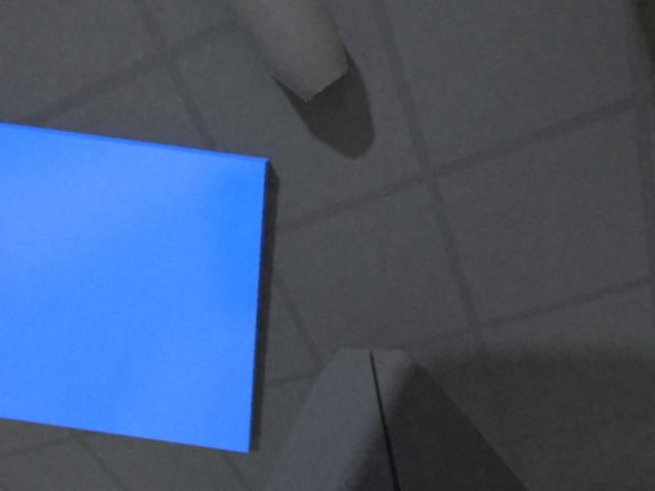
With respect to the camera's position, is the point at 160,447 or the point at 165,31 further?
the point at 160,447

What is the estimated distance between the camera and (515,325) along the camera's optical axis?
76 mm

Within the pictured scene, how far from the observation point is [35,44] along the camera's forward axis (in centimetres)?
6.2

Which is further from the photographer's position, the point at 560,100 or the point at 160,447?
the point at 160,447

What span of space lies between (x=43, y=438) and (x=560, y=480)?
0.410 ft

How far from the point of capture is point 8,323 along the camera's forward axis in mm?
80

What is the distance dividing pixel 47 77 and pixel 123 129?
0.044 ft

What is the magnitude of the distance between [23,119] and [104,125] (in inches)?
0.55

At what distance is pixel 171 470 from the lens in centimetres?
9.9

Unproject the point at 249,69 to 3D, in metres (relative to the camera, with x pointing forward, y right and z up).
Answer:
(0.061, -0.012, 0.027)

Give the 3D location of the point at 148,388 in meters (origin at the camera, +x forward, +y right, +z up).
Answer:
(0.085, -0.038, -0.031)

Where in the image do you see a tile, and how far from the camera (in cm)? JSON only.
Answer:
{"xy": [129, 285], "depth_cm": 7.5}

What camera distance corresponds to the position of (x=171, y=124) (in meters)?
0.065

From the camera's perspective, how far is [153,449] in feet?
0.317

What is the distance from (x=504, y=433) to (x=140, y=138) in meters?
0.095

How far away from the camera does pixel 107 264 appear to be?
0.240ft

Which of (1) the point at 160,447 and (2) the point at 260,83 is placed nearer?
(2) the point at 260,83

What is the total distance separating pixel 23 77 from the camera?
2.50 inches
